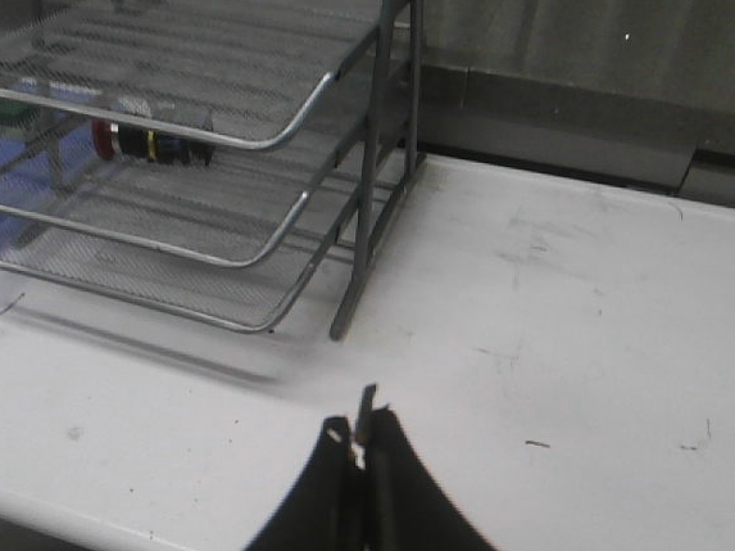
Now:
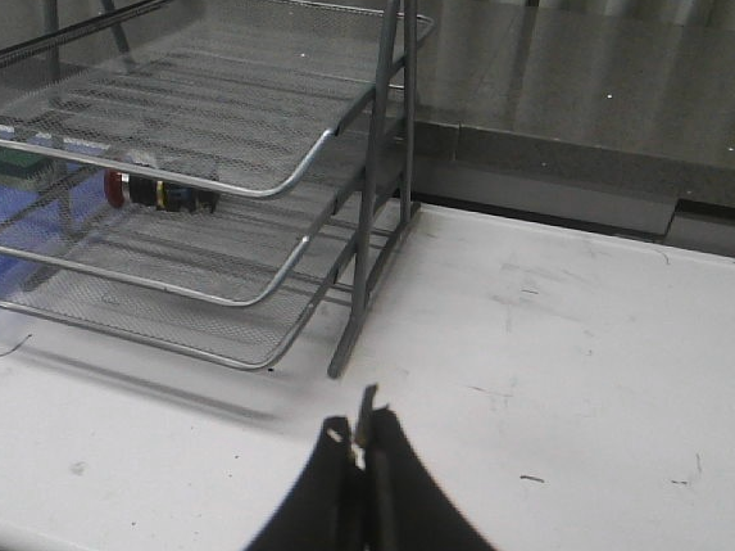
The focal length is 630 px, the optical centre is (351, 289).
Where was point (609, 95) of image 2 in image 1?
[627, 35]
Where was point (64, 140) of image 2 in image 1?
[51, 85]
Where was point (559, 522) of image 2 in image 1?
[566, 488]
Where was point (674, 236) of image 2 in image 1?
[689, 189]
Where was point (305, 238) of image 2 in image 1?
[305, 193]
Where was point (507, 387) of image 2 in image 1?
[513, 348]
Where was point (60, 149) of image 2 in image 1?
[45, 96]
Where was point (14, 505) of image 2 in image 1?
[9, 471]
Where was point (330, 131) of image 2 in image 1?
[330, 76]
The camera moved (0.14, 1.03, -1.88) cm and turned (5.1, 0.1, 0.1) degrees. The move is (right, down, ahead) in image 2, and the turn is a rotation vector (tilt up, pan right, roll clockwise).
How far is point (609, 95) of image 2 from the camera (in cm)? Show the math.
Same point in image 1: (627, 35)
Lens distortion: small
With the camera's turn undone = (627, 35) rotated by (-5.1, -0.1, -0.1) degrees = (617, 98)
Disparity in x = 617 - 609 = 8 px, too small to triangulate
Depth by eye ≈ 74.2 cm
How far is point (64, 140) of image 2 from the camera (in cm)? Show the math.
Same point in image 1: (51, 85)
Lens distortion: small
With the camera's turn undone = (51, 85) rotated by (-5.1, -0.1, -0.1) degrees = (57, 146)
Disparity in x = 57 - 64 = -7 px, too small to triangulate
Depth by eye ≈ 42.2 cm
